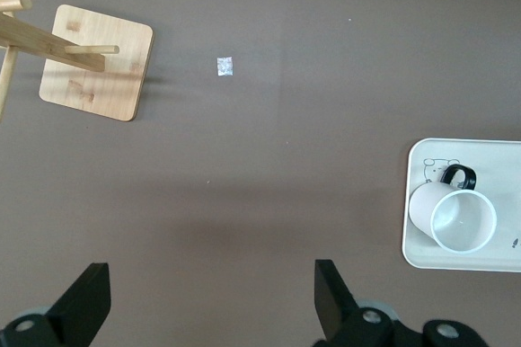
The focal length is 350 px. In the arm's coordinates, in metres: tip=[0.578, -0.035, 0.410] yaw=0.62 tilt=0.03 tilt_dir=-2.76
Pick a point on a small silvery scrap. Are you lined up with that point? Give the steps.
Small silvery scrap: pixel (225, 66)
Going straight down, the gripper lands at: (237, 154)
Gap right in the image ~ -0.018 m
Gap up in the image ~ 0.144 m
Image right, in the arm's axes = (cos(yaw), sin(yaw)) = (cos(0.62), sin(0.62)) = (0.814, 0.581)
Image up, in the arm's axes = (-sin(yaw), cos(yaw)) = (-0.581, 0.814)
Move = gap right * image right + gap up * image up = -0.018 * (0.814, 0.581) + 0.144 * (-0.581, 0.814) = (-0.098, 0.107) m
Goal = tip + move = (0.578, -0.035) + (-0.098, 0.107) = (0.480, 0.072) m
Length of the move = sqrt((-0.098)**2 + 0.107**2) = 0.145 m
Lined up (within 0.02 m)? 0.145 >= 0.02, so no
